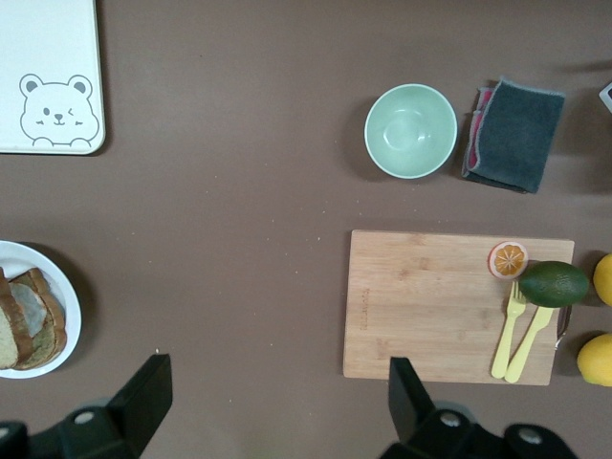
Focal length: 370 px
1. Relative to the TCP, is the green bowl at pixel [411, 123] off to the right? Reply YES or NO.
YES
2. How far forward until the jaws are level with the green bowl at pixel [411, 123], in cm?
Something like 37 cm.
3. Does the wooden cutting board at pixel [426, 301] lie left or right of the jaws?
right
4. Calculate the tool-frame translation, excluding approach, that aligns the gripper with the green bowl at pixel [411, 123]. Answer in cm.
The in-plane displacement from the gripper axis to the green bowl at pixel [411, 123] amounts to 16 cm to the right and 17 cm up.
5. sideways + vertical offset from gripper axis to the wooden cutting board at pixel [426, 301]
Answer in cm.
Move 19 cm to the right and 9 cm down.
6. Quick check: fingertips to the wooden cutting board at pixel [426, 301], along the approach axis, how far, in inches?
15 in ahead.
